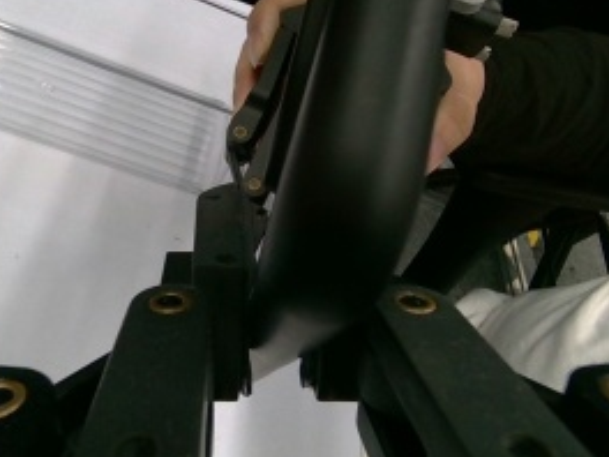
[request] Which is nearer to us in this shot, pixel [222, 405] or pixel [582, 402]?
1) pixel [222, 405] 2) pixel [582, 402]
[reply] 2
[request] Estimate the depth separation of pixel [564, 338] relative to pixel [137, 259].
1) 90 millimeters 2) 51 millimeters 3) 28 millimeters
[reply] 2
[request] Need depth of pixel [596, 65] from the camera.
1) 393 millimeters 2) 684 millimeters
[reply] 1
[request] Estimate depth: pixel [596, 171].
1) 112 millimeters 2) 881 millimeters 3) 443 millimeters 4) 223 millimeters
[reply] 3
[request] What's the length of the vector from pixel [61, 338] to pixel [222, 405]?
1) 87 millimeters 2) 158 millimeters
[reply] 1
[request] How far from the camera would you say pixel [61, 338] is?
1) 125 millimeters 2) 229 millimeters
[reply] 2
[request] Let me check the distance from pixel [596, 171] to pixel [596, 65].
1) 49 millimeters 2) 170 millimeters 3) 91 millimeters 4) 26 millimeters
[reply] 3
